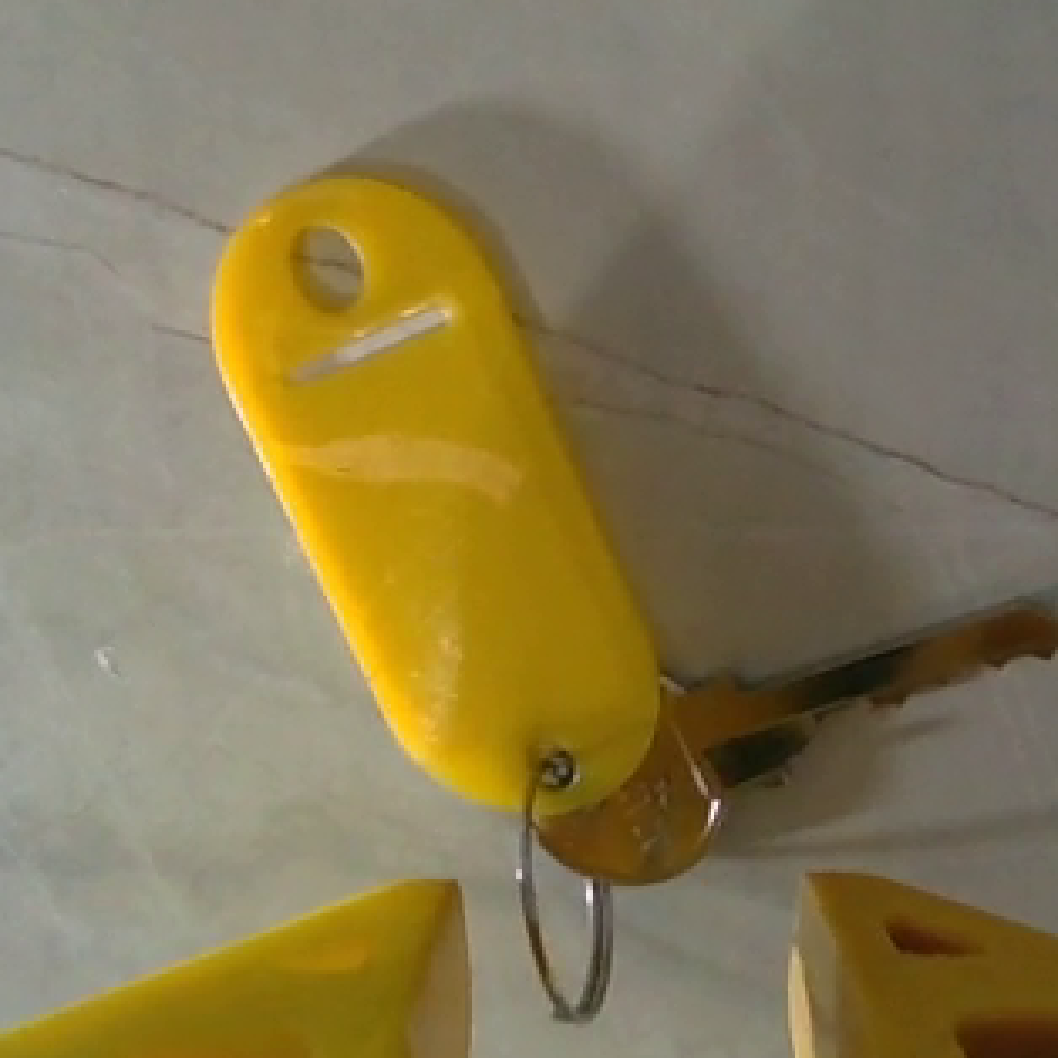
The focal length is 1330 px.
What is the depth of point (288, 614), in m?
0.10
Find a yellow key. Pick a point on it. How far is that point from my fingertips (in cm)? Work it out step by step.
Where the fingertips would meet: at (625, 952), depth ≈ 9.3 cm
Yellow key: at (385, 389), depth ≈ 9.1 cm
Ahead = object depth − fingertip depth = 9.1 − 9.3 = -0.2 cm
Right of the fingertips ≈ -1.6 cm
Down from the fingertips ≈ -3.9 cm
Distance = √(ahead² + right² + down²) = √((-0.2)² + (-1.6)² + (-3.9)²) = 4.2 cm
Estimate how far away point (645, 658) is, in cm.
9.4
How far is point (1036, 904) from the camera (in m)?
0.10
